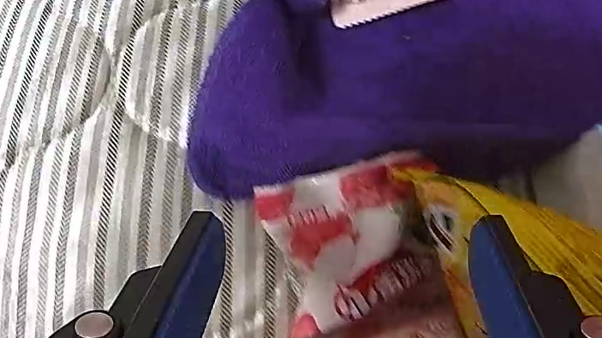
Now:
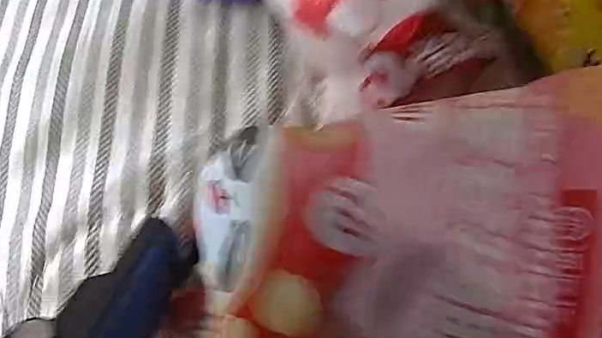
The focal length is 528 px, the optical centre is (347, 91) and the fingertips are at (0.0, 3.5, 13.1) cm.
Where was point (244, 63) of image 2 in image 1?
[244, 251]
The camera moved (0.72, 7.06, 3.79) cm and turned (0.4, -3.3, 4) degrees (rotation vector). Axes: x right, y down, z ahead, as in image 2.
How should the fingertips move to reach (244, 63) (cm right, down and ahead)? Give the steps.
Match in image 1: (244, 251)
Lens distortion: small
Without the rotation = (244, 251) rotated by (-0.4, 3.3, -4) degrees = (286, 259)
Disparity in y = 259 - 63 = 196 px
Pixels from centre = 259 - 91 = 168 px
Depth = (focal length * move down - pixels from centre * move ahead) / disparity = (528 * 7.06 - 168 * 3.79) / 196 = (3727.68 - 636.72) / 196 = 3090.96 / 196 = 15.8 cm
Right of the camera = (x - centre x) * depth / focal length = (244 - 347) * 15.8 / 528 = -3.1 cm
Down from the camera = (y - centre y) * depth / focal length = (63 - 91) * 15.8 / 528 = -0.8 cm
Offset = (right, down, depth) - fingertips = (-3.1, -0.8, 15.8) - (0.0, 3.5, 13.1) = (-3.1, -4.3, 2.7) cm
Between the fingers? no
